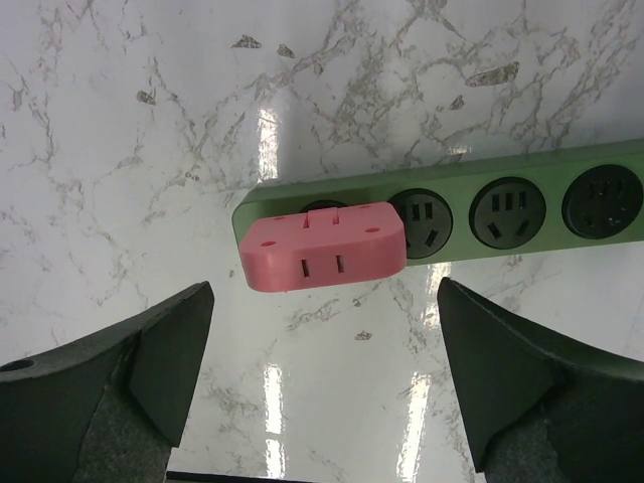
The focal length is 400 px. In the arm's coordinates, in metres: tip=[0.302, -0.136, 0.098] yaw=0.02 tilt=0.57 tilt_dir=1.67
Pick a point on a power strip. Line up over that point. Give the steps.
Power strip: pixel (555, 185)
Where the gripper would land: (323, 292)
Offset right in the picture ≈ 0.109 m
Offset up in the picture ≈ 0.032 m
Picture right, in the arm's axes = (cos(yaw), sin(yaw)) = (cos(0.02), sin(0.02)) = (1.000, 0.020)
Picture up, in the arm's axes = (-sin(yaw), cos(yaw)) = (-0.020, 1.000)
Move = offset right × picture right + offset up × picture up = 0.109 × (1.000, 0.020) + 0.032 × (-0.020, 1.000) = (0.108, 0.034) m
New position = tip + move = (0.302, -0.136) + (0.108, 0.034) = (0.410, -0.102) m
Length of the move = √(0.108² + 0.034²) = 0.113 m
Lined up already (within 0.02 m)? 0.113 ≥ 0.02, so no
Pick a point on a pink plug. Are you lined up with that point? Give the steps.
Pink plug: pixel (327, 247)
Where the gripper would land: (323, 292)
Offset right in the picture ≈ 0.001 m
Offset up in the picture ≈ 0.019 m
Picture right, in the arm's axes = (cos(yaw), sin(yaw)) = (cos(0.02), sin(0.02)) = (1.000, 0.020)
Picture up, in the arm's axes = (-sin(yaw), cos(yaw)) = (-0.020, 1.000)
Move = offset right × picture right + offset up × picture up = 0.001 × (1.000, 0.020) + 0.019 × (-0.020, 1.000) = (0.001, 0.019) m
New position = tip + move = (0.302, -0.136) + (0.001, 0.019) = (0.303, -0.117) m
Length of the move = √(0.001² + 0.019²) = 0.019 m
Lined up (within 0.02 m)? 0.019 < 0.02, so yes
